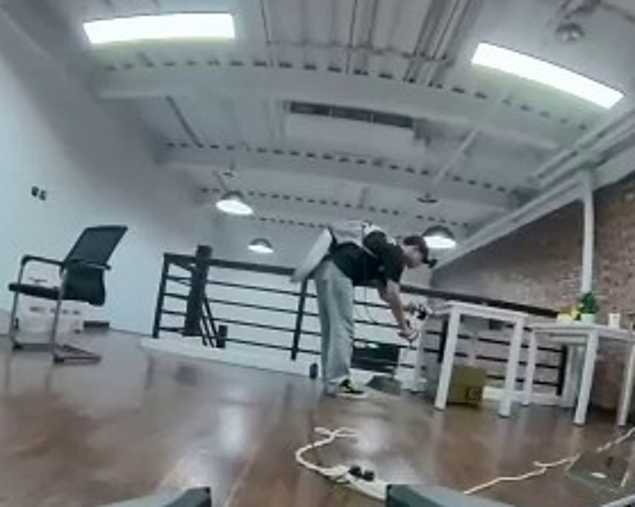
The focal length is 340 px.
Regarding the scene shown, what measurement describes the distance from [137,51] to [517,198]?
5.400 meters

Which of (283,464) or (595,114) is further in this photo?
(595,114)

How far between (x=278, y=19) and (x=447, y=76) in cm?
163.3

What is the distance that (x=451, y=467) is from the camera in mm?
1026

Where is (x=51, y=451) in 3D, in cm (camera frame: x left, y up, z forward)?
(69.2, -48.2, 64.2)

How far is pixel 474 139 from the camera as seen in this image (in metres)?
4.037

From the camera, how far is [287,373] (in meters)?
2.856

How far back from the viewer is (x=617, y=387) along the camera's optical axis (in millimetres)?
2450

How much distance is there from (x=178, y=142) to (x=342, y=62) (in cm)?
303.9

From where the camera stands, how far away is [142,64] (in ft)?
11.177

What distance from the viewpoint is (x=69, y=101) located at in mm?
3040

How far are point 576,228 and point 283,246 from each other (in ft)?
15.684

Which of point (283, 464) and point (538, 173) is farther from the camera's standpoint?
point (538, 173)

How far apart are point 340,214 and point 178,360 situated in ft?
14.387

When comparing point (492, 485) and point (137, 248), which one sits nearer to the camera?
point (492, 485)

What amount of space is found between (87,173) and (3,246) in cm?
138.2

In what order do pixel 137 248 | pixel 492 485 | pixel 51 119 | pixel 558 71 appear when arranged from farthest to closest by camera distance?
pixel 137 248
pixel 51 119
pixel 558 71
pixel 492 485

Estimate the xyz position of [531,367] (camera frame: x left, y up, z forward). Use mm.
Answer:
(-1966, -962, 2736)

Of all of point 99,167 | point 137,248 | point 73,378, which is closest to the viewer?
point 73,378

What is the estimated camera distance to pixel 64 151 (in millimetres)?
3127

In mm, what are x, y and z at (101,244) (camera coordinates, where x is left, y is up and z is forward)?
(1524, 113, 2207)

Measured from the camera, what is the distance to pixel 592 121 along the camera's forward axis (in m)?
3.109

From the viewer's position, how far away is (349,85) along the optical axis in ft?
11.058
